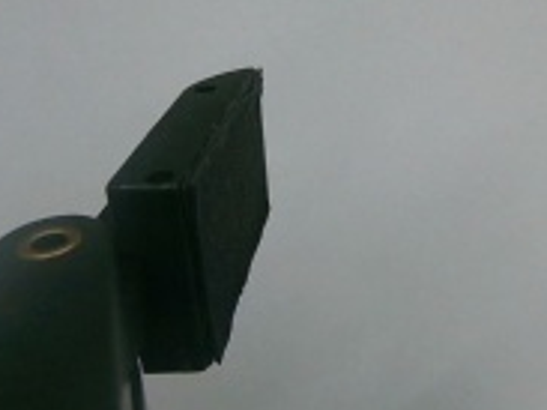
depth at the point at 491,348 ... 16 centimeters
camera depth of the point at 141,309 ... 8 centimeters
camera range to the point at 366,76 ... 22 centimeters
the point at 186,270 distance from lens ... 8 centimeters
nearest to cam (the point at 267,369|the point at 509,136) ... the point at 267,369
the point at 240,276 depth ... 10 centimeters
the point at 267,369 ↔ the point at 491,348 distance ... 6 centimeters
